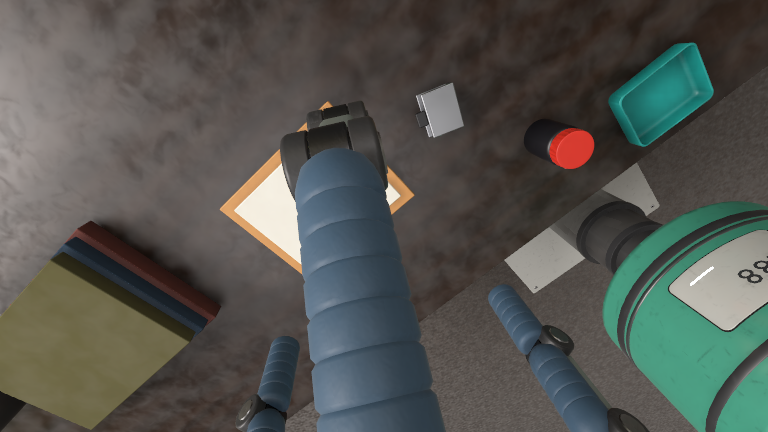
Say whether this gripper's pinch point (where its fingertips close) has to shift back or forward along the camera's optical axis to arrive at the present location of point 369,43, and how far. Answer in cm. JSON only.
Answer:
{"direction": "forward", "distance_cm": 23.8}

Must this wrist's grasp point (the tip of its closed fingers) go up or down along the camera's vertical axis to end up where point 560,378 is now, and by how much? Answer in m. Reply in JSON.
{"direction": "down", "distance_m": 0.037}

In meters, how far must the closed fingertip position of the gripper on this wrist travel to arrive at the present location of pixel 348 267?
0.130

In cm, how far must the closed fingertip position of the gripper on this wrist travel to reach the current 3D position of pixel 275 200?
34.0

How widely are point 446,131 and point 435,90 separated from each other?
55 millimetres

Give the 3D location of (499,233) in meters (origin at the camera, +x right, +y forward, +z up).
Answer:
(0.188, 0.544, -0.029)

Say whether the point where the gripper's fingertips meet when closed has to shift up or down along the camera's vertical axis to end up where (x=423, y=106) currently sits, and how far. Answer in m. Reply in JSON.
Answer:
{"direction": "up", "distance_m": 0.173}

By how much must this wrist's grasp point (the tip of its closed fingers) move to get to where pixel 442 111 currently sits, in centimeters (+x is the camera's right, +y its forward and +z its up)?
(7.9, 26.5, 16.4)

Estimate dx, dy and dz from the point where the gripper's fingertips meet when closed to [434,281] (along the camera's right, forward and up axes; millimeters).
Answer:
(88, 397, -86)

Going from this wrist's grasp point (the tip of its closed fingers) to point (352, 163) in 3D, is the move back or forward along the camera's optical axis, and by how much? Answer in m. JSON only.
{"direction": "back", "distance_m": 0.120}

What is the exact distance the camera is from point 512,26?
16.49 inches

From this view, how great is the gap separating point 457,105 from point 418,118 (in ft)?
0.176

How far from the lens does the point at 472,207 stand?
1.704 feet

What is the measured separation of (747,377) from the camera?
38.6 cm

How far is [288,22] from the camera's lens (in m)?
0.395

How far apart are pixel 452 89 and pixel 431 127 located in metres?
0.054

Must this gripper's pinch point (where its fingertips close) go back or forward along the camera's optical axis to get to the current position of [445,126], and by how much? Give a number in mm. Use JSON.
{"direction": "forward", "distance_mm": 274}

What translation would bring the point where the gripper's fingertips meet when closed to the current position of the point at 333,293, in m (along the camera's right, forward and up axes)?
(-0.005, -0.130, 0.016)

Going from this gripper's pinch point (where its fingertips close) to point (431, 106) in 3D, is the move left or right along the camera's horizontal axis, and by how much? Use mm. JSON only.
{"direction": "right", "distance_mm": 64}

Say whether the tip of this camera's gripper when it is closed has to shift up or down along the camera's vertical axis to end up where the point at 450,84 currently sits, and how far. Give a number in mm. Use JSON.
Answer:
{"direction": "up", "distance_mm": 195}
